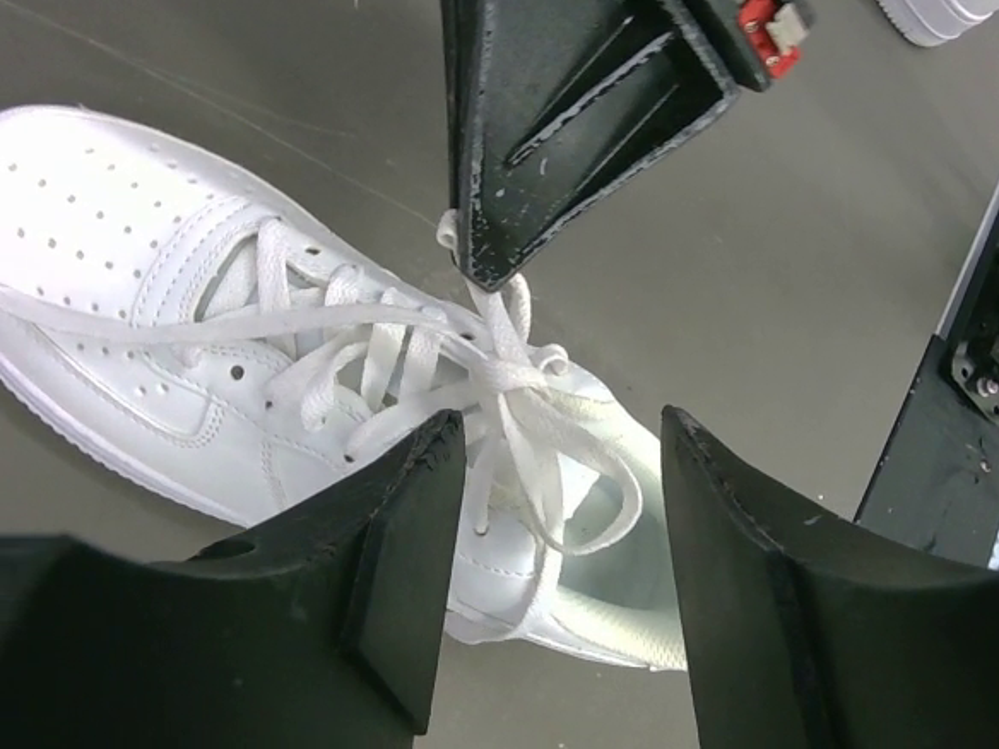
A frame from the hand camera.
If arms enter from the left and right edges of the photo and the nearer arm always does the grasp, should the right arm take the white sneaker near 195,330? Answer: no
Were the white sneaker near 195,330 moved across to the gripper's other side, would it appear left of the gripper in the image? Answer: no
